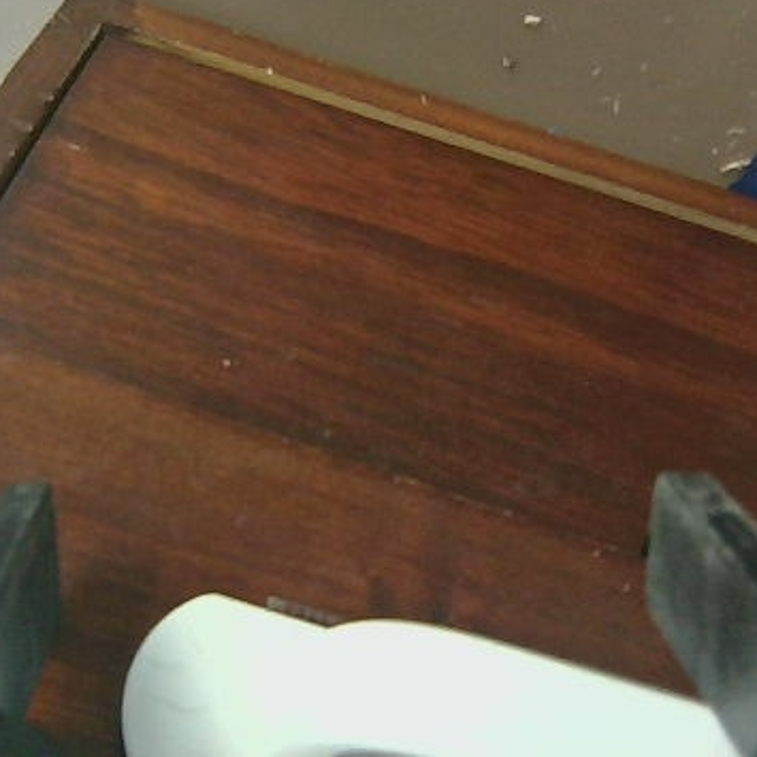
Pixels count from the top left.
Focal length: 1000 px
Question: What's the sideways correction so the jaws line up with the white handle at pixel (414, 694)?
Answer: 1.1 cm to the right

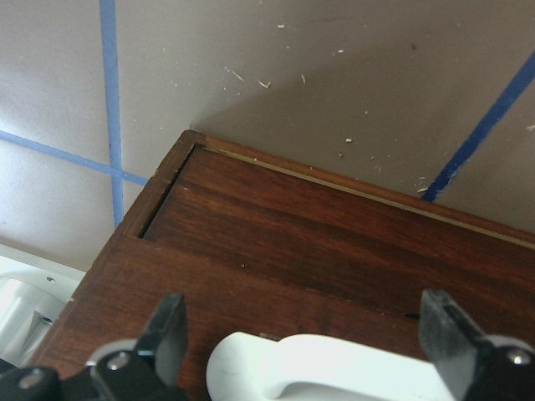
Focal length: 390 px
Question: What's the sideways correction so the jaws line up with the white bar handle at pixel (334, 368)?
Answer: 1.6 cm to the right

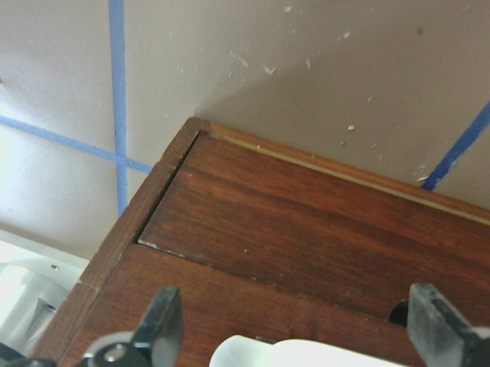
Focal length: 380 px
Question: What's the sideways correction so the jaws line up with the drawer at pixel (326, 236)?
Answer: 2.2 cm to the right

